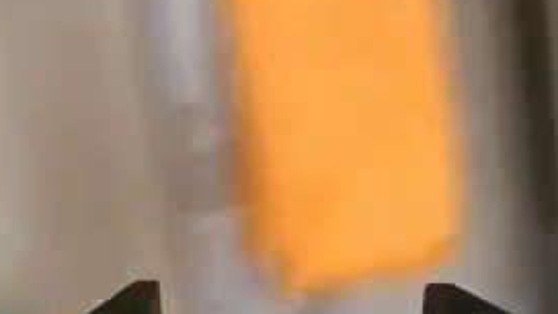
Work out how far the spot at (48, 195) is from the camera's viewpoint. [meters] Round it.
0.30 m

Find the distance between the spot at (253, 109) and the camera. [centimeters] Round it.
25 cm

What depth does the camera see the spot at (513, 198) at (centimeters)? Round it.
33 cm

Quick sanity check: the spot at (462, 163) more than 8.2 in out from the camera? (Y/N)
Y

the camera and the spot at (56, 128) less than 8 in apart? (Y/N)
N

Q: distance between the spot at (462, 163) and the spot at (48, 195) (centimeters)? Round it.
19 cm

